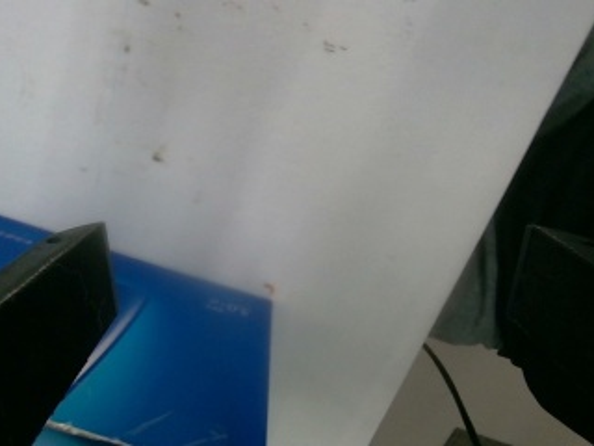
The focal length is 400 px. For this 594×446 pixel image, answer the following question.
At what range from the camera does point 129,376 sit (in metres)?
0.21

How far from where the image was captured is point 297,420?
385 mm

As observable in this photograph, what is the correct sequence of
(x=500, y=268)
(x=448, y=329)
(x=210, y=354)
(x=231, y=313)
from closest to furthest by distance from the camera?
1. (x=210, y=354)
2. (x=231, y=313)
3. (x=500, y=268)
4. (x=448, y=329)

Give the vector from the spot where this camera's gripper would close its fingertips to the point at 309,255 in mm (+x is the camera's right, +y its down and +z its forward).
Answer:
(7, 18, 211)

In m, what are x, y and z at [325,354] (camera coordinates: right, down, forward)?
(0.025, 0.116, 0.359)

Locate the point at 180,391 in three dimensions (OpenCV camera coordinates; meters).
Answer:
(-0.062, 0.090, 0.211)

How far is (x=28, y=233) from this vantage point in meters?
0.29

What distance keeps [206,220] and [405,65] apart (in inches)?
7.13

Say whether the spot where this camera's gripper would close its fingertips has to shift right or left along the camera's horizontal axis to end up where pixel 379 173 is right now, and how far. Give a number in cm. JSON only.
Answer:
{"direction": "right", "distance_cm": 5.9}

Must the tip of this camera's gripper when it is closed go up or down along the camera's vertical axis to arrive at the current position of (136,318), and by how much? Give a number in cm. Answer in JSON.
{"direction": "down", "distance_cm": 5.3}

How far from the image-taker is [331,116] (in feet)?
0.95

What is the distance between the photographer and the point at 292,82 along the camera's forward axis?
11.00 inches

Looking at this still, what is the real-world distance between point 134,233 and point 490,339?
408 millimetres

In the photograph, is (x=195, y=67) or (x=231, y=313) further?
(x=231, y=313)

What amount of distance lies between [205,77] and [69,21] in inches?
3.78

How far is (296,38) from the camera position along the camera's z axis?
270 millimetres

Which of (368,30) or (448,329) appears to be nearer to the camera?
(368,30)

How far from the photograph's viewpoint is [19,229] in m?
0.29

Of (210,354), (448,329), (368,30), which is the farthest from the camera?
(448,329)

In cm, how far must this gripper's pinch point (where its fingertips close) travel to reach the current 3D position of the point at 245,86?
19.8

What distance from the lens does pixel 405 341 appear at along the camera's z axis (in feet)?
1.17

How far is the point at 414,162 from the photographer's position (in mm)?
303

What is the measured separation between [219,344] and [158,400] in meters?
0.06

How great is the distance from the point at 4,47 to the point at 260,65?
0.18 meters

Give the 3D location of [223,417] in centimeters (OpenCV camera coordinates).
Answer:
(-3.8, 10.1, 20.7)

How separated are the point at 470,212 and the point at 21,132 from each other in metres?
0.34

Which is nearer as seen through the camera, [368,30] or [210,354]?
[210,354]
